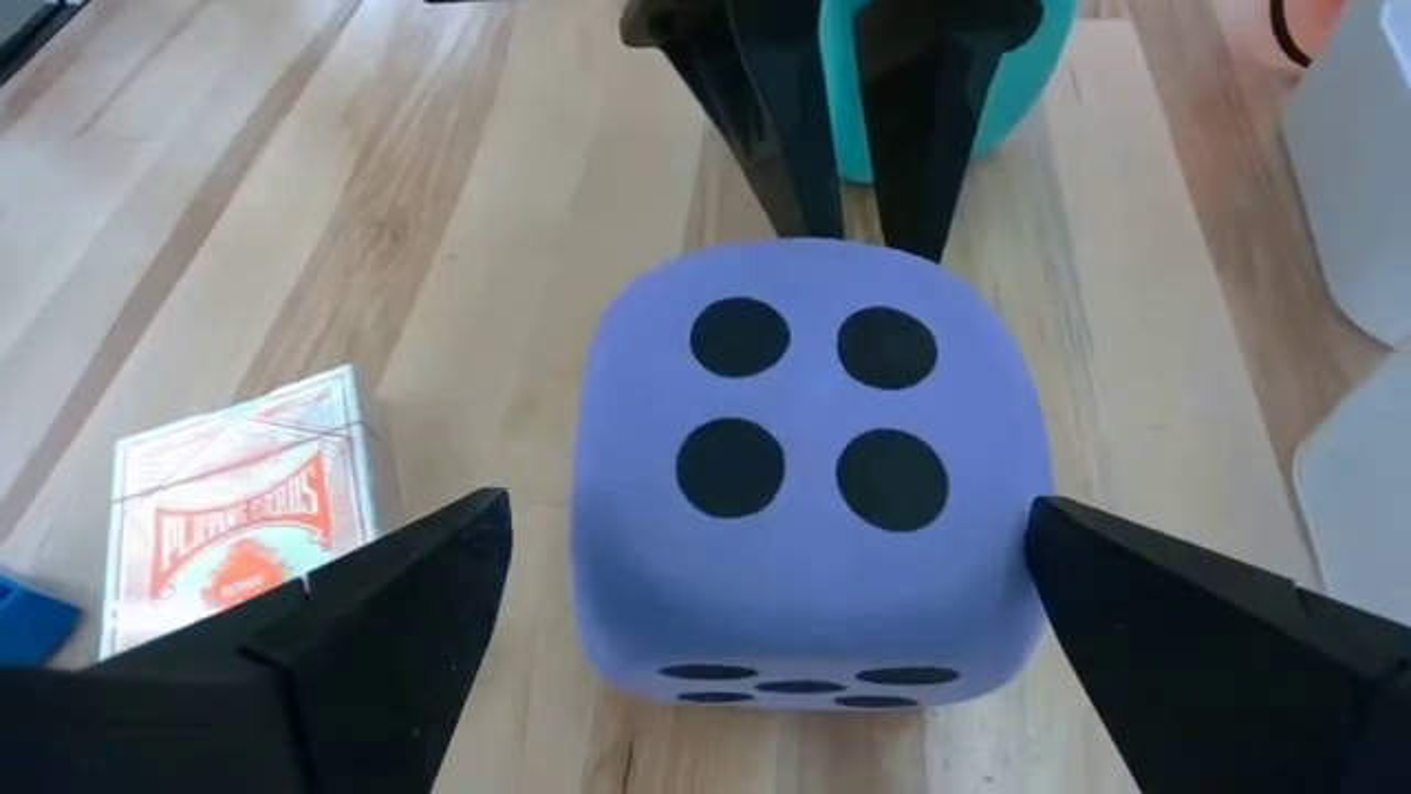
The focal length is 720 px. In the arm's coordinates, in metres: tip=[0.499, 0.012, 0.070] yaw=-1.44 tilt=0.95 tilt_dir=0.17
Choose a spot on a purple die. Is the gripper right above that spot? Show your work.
Purple die: pixel (810, 464)
Spot straight below the gripper: (776, 524)
Gap right in the picture ≈ 0.006 m
Gap up in the picture ≈ 0.009 m
Picture right, in the arm's axes = (cos(yaw), sin(yaw)) = (cos(-1.44), sin(-1.44)) = (0.130, -0.991)
Picture up, in the arm's axes = (-sin(yaw), cos(yaw)) = (0.991, 0.130)
Move = gap right × picture right + gap up × picture up = 0.006 × (0.130, -0.991) + 0.009 × (0.991, 0.130) = (0.010, -0.005) m
Target = tip + move = (0.499, 0.012) + (0.010, -0.005) = (0.509, 0.007) m
Length of the move = √(0.010² + (-0.005)²) = 0.011 m
Lined up (within 0.02 m)? 0.011 < 0.02, so yes
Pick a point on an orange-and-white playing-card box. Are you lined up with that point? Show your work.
Orange-and-white playing-card box: pixel (248, 499)
Spot straight below the gripper: (776, 524)
Gap right in the picture ≈ -0.133 m
Gap up in the picture ≈ 0.036 m
Picture right, in the arm's axes = (cos(yaw), sin(yaw)) = (cos(-1.44), sin(-1.44)) = (0.130, -0.991)
Picture up, in the arm's axes = (-sin(yaw), cos(yaw)) = (0.991, 0.130)
Move = gap right × picture right + gap up × picture up = -0.133 × (0.130, -0.991) + 0.036 × (0.991, 0.130) = (0.018, 0.136) m
Target = tip + move = (0.499, 0.012) + (0.018, 0.136) = (0.517, 0.148) m
Length of the move = √(0.018² + 0.136²) = 0.137 m
Lined up (within 0.02 m)? 0.137 ≥ 0.02, so no
